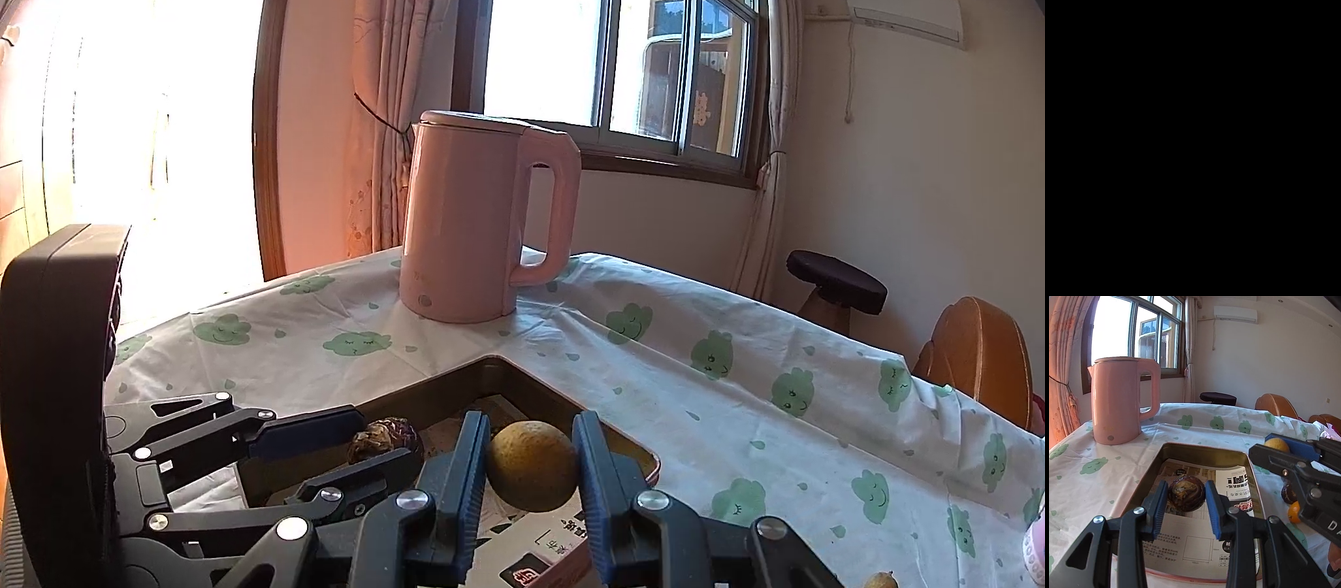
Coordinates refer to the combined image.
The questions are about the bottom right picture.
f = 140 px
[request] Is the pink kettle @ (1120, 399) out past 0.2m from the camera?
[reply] yes
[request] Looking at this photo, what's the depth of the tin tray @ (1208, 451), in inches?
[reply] 9.5in
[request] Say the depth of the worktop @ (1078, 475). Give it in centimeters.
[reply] 18.7cm
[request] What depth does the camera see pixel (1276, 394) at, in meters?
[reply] 2.116m
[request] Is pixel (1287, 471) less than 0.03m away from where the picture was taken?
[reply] no
